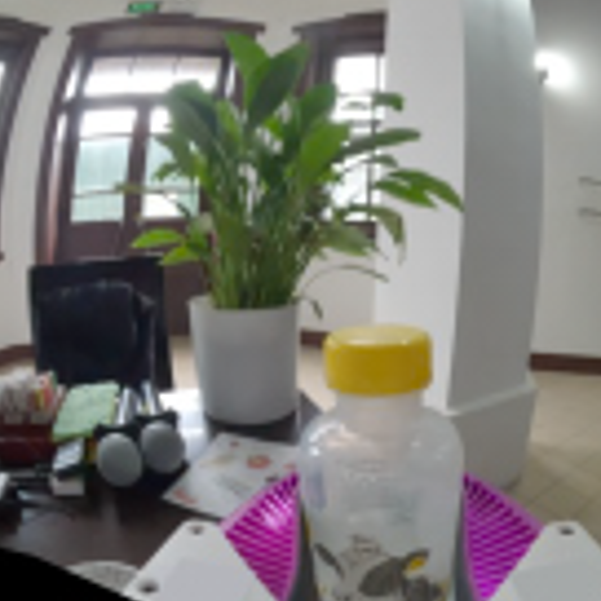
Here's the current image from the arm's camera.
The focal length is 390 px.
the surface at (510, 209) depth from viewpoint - 1.39 m
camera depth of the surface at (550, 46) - 2.66 m
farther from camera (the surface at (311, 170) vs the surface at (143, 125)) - the surface at (143, 125)
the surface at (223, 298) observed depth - 0.61 m
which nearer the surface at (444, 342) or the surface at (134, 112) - the surface at (444, 342)
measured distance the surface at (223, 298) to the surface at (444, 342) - 1.03 m
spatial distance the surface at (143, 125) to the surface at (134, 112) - 0.19 m
